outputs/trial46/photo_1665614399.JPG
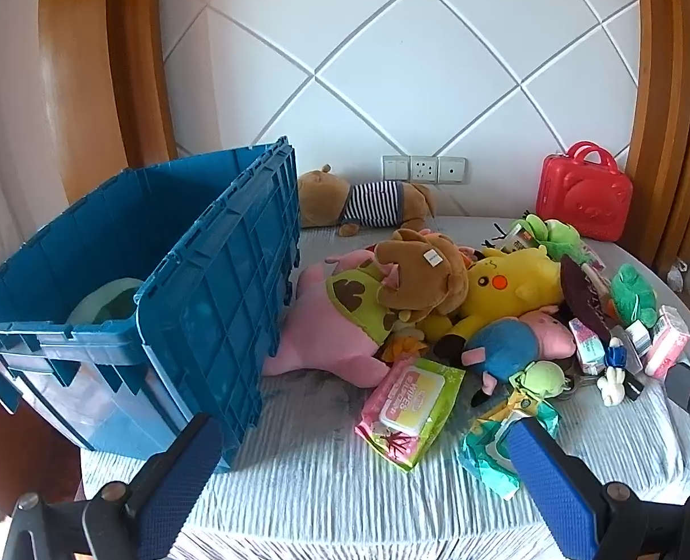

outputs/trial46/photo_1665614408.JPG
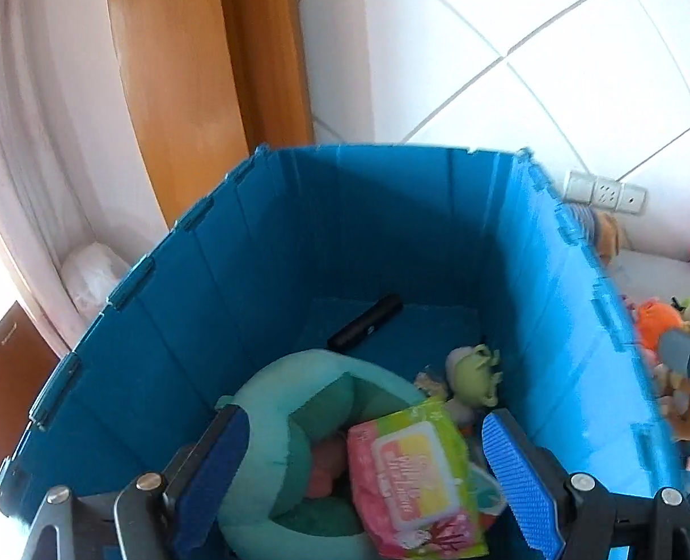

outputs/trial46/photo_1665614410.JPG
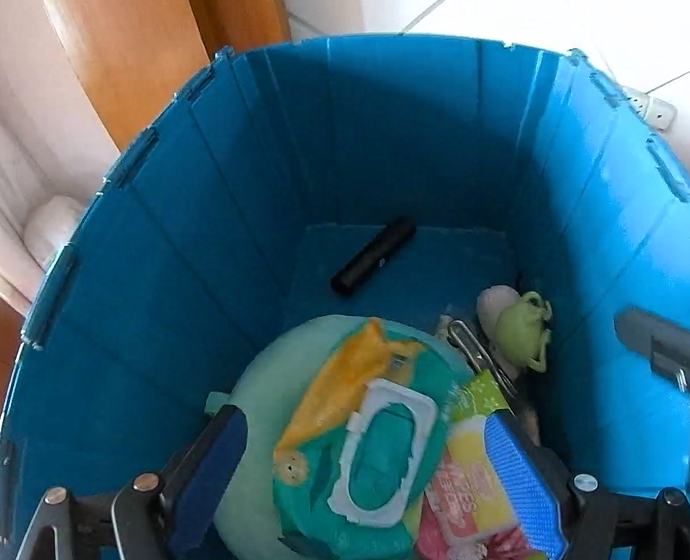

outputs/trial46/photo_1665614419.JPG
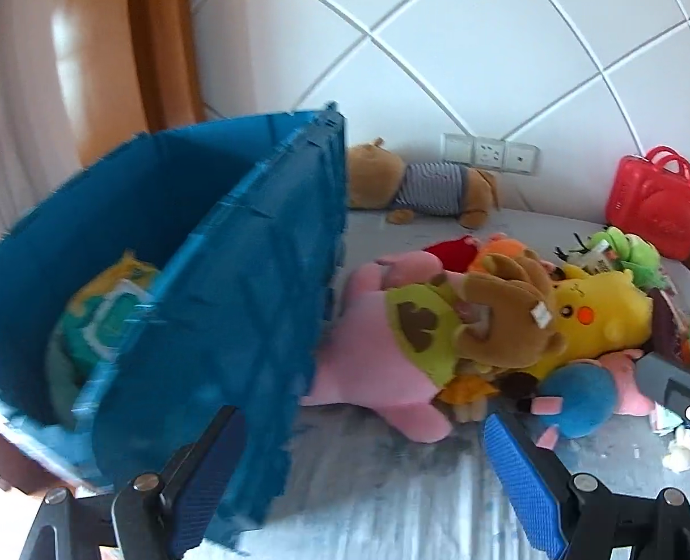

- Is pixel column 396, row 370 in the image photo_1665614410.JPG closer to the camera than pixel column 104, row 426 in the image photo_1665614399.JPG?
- Yes.
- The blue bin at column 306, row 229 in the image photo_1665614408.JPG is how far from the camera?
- 58.8 cm.
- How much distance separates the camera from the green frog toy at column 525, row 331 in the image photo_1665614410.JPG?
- 30.4 cm.
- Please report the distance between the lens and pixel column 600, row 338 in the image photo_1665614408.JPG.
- 18.8 cm.
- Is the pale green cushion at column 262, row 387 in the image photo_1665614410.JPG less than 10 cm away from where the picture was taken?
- No.
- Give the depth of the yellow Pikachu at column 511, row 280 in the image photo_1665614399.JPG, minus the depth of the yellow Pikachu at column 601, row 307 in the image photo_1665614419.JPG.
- 15.0 cm.
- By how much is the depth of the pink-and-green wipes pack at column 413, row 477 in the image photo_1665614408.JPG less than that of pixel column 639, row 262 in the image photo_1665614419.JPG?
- 22.5 cm.
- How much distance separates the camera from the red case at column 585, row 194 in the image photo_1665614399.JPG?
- 81.1 cm.
